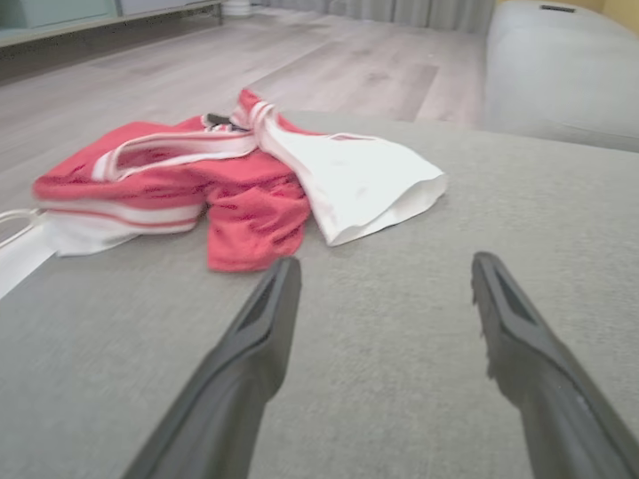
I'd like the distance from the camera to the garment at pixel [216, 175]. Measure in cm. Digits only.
31.0

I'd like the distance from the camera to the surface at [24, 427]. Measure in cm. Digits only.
22.0

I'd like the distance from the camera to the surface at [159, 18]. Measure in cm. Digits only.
307.1

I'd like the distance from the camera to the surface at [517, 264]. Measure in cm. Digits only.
27.2

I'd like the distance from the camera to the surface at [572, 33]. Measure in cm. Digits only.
121.2

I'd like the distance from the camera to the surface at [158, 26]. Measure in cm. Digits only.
288.0

